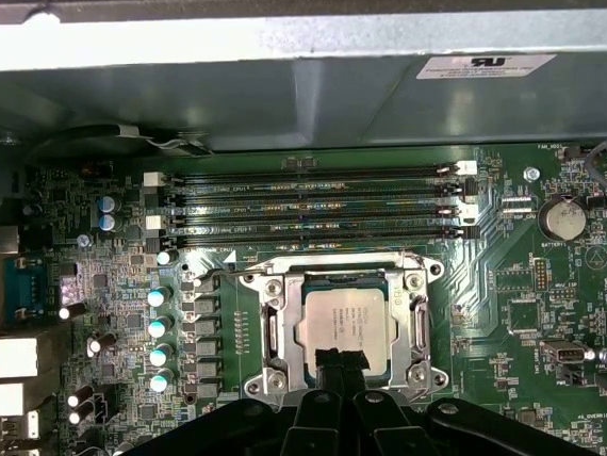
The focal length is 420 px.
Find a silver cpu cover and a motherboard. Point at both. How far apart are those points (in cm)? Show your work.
Silver cpu cover: at (343, 316), depth ≈ 20.4 cm
Motherboard: at (199, 279), depth ≈ 20.4 cm
Offset in the image plane ≈ 7.2 cm
Depth offset = 20.4 − 20.4 = 0.0 cm
Straight-line distance = √(offset in the image plane² + depth offset²) = √(7.2² + 0.0²) = 7.2 cm
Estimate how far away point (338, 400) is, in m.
0.112
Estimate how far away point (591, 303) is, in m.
0.215
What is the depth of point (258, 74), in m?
0.114
